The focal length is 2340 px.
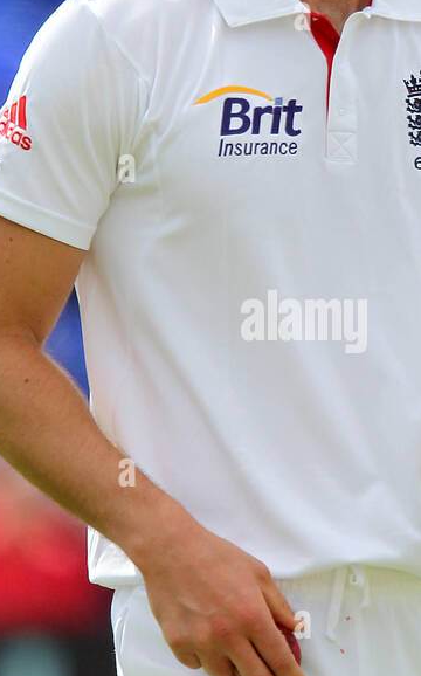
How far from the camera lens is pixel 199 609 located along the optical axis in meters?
3.13

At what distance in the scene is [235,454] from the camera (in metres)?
3.28

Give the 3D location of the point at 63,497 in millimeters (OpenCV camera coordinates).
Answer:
(-203, 222, 3250)

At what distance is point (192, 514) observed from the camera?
3301mm

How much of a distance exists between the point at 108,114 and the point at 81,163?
8 cm

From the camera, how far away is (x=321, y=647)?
10.7 feet

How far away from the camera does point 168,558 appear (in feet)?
10.3

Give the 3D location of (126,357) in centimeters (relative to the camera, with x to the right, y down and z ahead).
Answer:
(-12, 3, 336)

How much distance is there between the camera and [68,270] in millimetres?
3321

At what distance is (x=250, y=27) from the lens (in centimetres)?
340

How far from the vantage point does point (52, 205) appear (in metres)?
3.28

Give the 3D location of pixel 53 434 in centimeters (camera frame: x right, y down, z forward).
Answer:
(-22, 13, 324)

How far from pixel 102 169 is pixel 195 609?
0.64m

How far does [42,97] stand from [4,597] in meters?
5.29

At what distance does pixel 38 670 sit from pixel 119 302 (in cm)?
495

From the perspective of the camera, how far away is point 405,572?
330 centimetres

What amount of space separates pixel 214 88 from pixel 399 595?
77 cm

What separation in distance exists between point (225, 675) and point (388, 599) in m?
0.28
